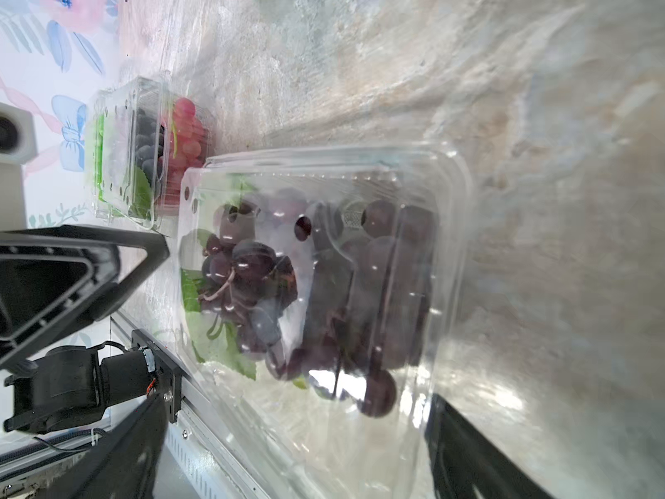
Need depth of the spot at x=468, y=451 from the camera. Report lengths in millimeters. About 81 mm
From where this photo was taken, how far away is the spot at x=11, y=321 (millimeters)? About 127 mm
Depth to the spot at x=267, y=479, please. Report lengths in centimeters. About 27.3 cm
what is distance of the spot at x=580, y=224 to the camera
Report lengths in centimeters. About 13.8 cm
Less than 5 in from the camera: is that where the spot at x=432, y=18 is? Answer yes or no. No
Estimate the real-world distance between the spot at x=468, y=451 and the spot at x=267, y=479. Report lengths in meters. About 0.271 m
